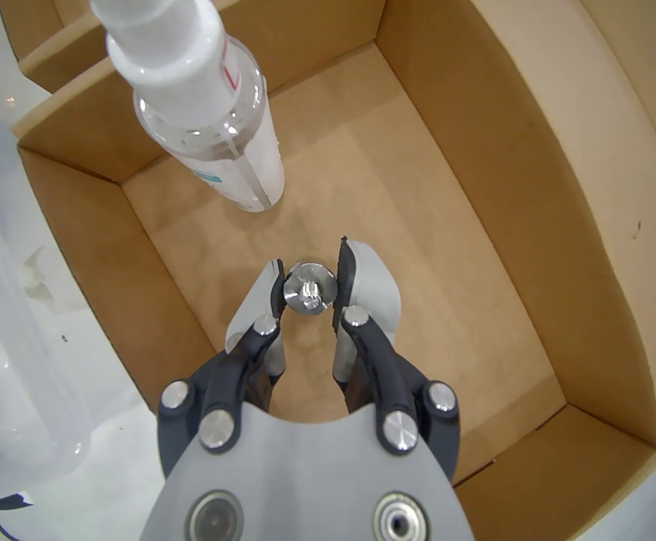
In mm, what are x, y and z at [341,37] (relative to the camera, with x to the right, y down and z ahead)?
(14, -140, 147)

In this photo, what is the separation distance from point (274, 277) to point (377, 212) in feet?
0.29

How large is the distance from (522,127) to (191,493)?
17.9 cm

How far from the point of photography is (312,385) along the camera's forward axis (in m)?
0.16

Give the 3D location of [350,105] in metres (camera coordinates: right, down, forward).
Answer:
(0.021, -0.105, 0.163)

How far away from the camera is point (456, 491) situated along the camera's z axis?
163 millimetres

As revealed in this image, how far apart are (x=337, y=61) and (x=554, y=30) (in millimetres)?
133

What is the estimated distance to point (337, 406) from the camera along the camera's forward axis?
0.537 feet

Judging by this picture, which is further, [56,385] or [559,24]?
[56,385]

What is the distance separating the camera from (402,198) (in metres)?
0.17

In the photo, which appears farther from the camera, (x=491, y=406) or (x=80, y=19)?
(x=491, y=406)

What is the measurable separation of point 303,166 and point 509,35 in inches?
4.94

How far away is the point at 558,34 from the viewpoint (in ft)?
0.41

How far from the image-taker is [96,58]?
112 millimetres

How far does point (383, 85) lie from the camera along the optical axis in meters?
0.16

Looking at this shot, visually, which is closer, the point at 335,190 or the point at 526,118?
the point at 526,118

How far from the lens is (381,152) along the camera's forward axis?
16.5 centimetres
